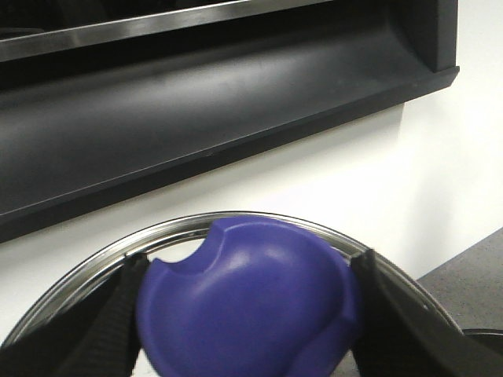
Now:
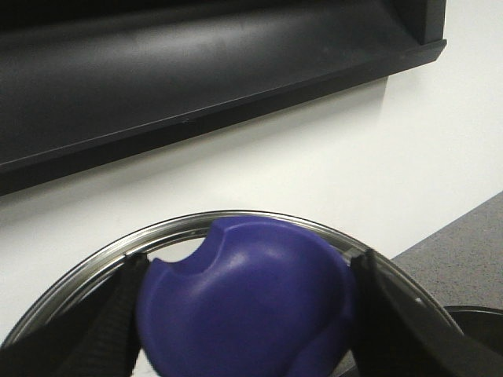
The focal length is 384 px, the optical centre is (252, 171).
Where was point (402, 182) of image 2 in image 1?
[424, 203]
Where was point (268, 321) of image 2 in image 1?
moved
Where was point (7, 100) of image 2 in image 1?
[54, 142]
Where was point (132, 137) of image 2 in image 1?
[162, 170]
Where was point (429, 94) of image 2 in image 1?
[447, 116]
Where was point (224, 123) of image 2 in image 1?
[245, 154]
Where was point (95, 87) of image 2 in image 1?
[129, 127]
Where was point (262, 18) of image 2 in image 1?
[278, 56]
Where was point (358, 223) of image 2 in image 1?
[380, 244]
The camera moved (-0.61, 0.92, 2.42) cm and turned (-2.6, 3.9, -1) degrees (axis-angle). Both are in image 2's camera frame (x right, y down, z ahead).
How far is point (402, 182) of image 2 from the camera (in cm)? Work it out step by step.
Same point in image 1: (424, 203)
Lens distortion: small
Without the rotation = (424, 203) rotated by (2.6, -3.9, 1) degrees = (393, 188)
Disparity in x = 393 - 402 = -9 px, too small to triangulate
Depth ≈ 57.7 cm
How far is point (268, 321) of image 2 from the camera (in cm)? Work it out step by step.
Same point in image 1: it moved, so can't triangulate
Depth ≈ 9.5 cm
